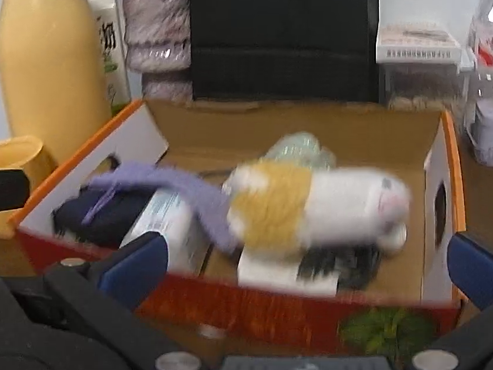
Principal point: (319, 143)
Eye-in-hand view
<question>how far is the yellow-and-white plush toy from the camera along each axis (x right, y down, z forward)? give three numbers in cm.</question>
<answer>-1.5, 4.8, 26.2</answer>
